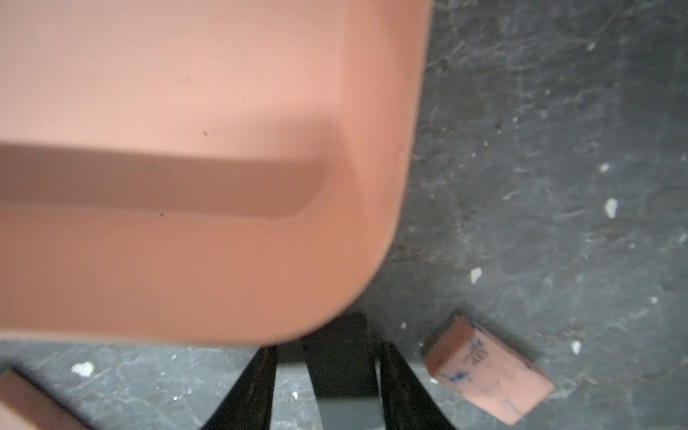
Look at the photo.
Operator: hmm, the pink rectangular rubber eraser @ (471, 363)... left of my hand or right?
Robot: right
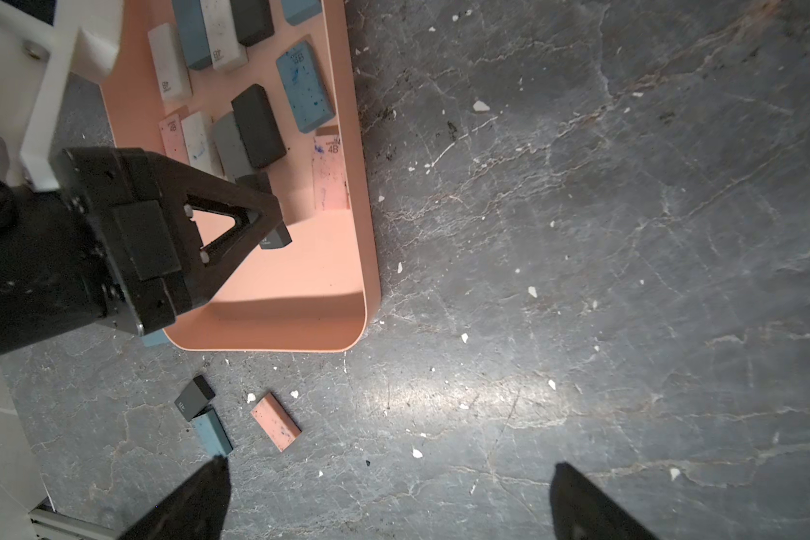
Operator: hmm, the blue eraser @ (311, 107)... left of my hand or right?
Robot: left
